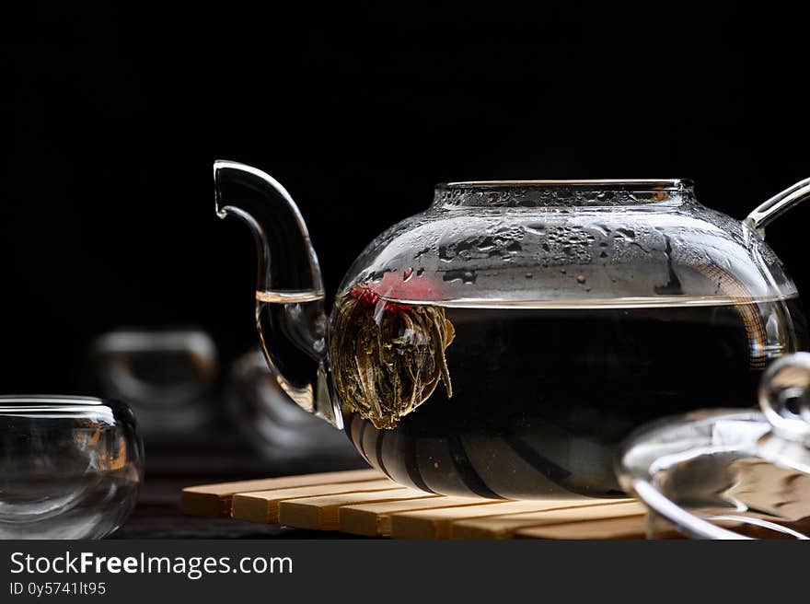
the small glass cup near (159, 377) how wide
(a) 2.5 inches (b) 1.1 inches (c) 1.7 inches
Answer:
a
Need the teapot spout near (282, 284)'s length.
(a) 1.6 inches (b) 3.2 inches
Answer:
b
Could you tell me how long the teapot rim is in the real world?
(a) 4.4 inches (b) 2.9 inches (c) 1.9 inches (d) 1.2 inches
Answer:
b
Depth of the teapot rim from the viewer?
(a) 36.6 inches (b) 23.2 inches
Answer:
b
